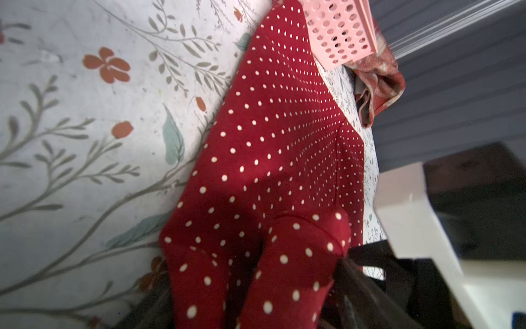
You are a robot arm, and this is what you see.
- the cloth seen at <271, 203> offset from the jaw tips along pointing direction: 2.0 inches
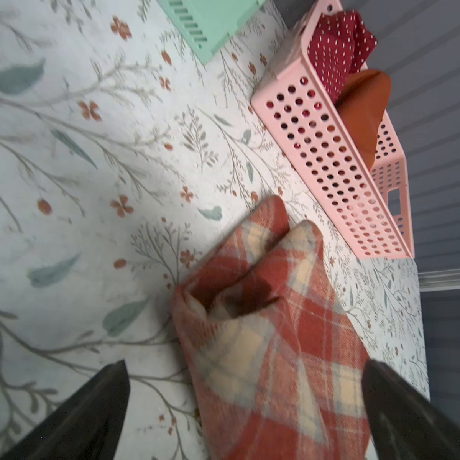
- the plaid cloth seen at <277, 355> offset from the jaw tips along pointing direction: 2.2 inches
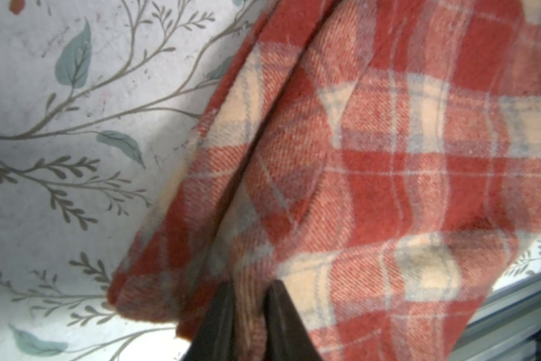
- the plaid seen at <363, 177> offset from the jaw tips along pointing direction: 1.8 inches
